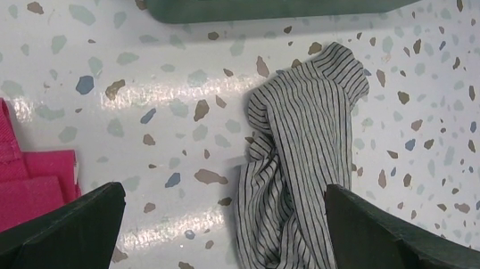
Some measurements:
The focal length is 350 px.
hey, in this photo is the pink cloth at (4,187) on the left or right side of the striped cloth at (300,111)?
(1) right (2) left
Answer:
2
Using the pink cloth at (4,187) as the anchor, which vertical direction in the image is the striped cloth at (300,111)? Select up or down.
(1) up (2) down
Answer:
1
